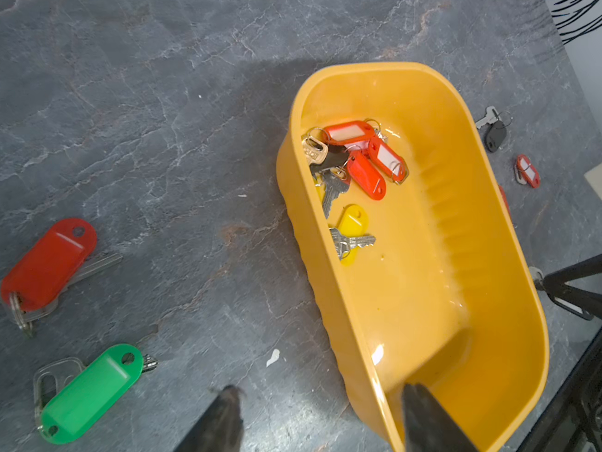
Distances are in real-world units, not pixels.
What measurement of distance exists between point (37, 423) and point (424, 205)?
0.290m

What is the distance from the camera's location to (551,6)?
1.759 ft

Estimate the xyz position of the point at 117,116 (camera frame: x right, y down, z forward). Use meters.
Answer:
(-0.113, -0.064, 0.201)

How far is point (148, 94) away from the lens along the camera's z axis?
8.28 inches

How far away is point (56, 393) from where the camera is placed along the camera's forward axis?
164 mm

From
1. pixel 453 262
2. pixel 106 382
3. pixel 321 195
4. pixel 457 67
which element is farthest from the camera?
pixel 457 67

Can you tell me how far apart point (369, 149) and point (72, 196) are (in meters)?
0.204

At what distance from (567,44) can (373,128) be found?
550mm

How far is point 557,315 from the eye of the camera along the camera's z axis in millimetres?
343

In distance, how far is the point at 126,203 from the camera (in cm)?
19.3

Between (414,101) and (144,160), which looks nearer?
(144,160)

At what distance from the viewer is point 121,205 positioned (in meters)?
0.192

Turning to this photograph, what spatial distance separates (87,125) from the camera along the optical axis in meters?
0.193

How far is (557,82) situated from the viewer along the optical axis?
455 millimetres

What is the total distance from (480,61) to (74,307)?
472 millimetres

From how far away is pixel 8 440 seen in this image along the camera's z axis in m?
0.156

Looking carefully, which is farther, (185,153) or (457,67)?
(457,67)

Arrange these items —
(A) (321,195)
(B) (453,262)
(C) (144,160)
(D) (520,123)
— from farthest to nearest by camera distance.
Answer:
1. (D) (520,123)
2. (B) (453,262)
3. (A) (321,195)
4. (C) (144,160)

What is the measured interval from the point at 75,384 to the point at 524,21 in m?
0.651

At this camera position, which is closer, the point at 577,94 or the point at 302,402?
the point at 302,402

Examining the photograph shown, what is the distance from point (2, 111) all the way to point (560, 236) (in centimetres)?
54.0

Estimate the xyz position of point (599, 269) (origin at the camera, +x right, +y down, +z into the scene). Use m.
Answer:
(0.257, 0.035, 0.248)

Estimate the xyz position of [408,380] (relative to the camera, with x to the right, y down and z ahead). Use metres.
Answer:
(0.087, 0.116, 0.244)
